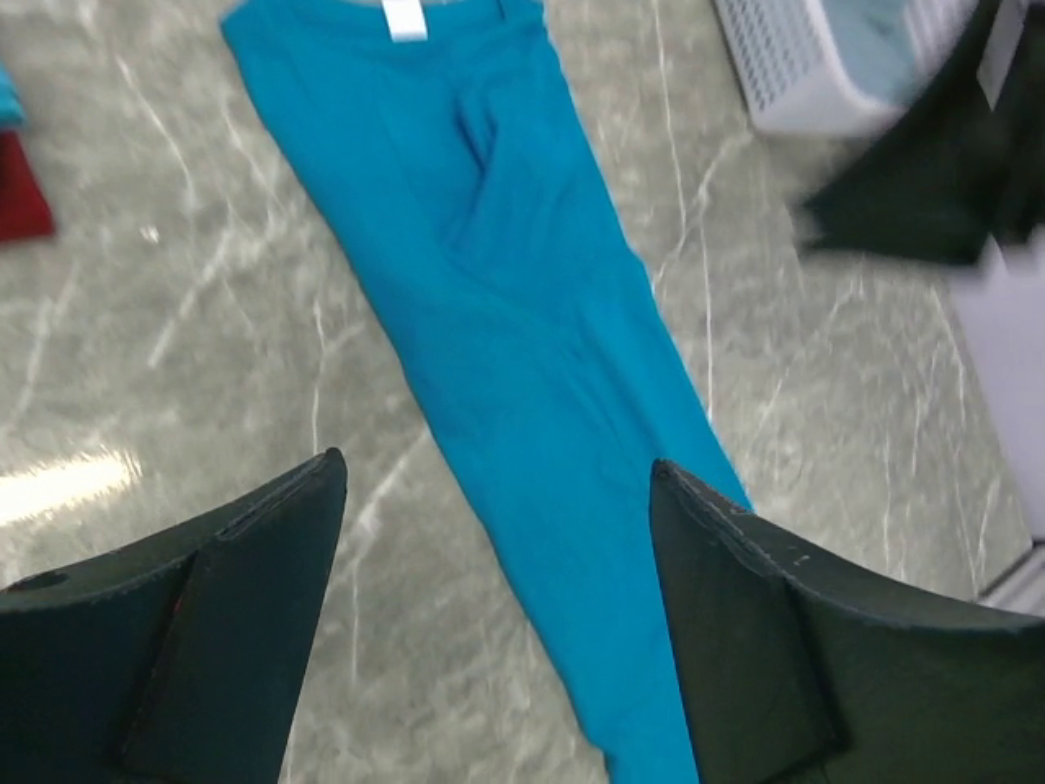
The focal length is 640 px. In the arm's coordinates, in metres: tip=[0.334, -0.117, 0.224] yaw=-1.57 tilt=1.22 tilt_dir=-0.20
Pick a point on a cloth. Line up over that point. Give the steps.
Cloth: pixel (441, 154)
Where the gripper would land: (306, 529)
Offset right in the picture ~ 0.054 m
Offset up in the picture ~ 0.233 m
Picture right, in the arm's axes = (cos(yaw), sin(yaw)) = (cos(-1.57), sin(-1.57)) = (0.001, -1.000)
Picture up, in the arm's axes = (-sin(yaw), cos(yaw)) = (1.000, 0.001)
Move = offset right * picture right + offset up * picture up = 0.054 * (0.001, -1.000) + 0.233 * (1.000, 0.001) = (0.233, -0.054) m
Goal = tip + move = (0.334, -0.117) + (0.233, -0.054) = (0.567, -0.171) m
Distance to move = sqrt(0.233**2 + (-0.054)**2) = 0.239 m
Lined up to begin with (within 0.02 m)? 0.239 >= 0.02, so no
